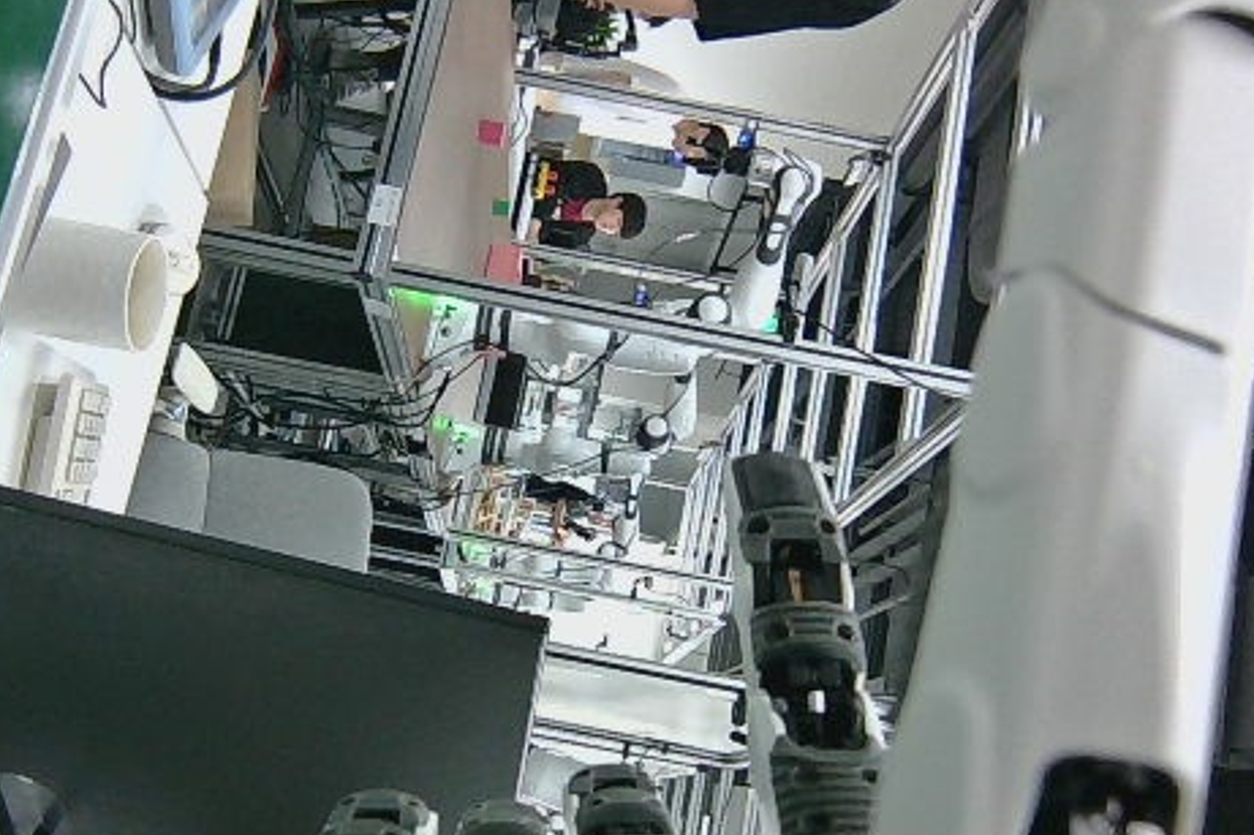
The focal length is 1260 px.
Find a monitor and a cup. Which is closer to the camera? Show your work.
Monitor: at (172, 692), depth ≈ 56.8 cm
Cup: at (88, 284), depth ≈ 85.7 cm
Comparison: 56.8 < 85.7
Closer to the camera: monitor
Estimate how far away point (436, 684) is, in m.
0.535
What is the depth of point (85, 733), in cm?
60.1
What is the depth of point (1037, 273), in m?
0.113
